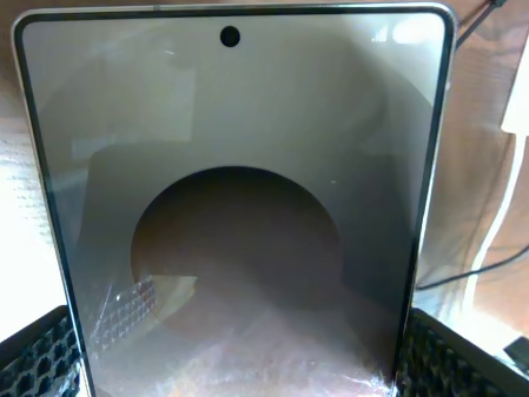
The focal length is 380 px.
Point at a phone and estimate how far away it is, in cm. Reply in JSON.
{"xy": [257, 105], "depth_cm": 6.8}
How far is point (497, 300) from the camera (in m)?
0.591
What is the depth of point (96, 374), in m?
0.093
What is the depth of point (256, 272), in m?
0.084
